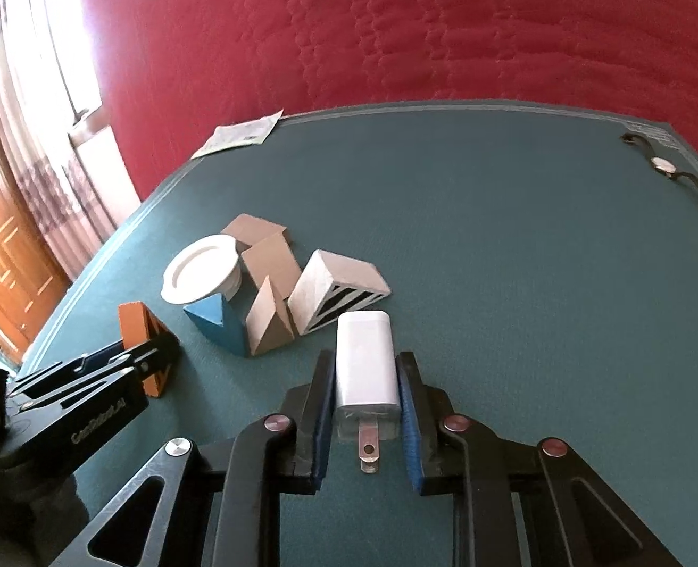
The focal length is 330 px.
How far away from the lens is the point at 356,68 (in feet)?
1.379

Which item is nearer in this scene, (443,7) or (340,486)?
(340,486)

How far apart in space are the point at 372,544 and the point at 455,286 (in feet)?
0.463

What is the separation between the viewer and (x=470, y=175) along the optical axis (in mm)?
258

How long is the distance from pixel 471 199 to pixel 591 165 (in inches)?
5.68

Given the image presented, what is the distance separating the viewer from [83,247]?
1.542m

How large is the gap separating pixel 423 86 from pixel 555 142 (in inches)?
8.77

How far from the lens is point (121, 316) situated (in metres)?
0.174

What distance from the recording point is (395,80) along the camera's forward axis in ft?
1.369

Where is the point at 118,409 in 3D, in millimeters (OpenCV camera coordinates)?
(-93, 51, 102)

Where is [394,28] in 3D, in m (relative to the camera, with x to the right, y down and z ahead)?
(0.060, -0.362, 0.361)

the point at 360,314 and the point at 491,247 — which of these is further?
the point at 491,247

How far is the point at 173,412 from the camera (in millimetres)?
163

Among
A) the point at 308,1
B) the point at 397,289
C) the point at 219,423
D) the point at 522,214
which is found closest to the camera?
the point at 219,423

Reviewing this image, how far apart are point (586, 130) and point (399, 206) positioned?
0.274 metres

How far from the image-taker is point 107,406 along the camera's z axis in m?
0.097

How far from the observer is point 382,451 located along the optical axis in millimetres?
129

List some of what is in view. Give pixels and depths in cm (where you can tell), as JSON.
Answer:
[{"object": "wristwatch", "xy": [666, 167]}, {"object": "white plug adapter", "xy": [366, 361], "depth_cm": 10.7}, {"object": "white striped block", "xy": [337, 289], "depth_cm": 16.9}]
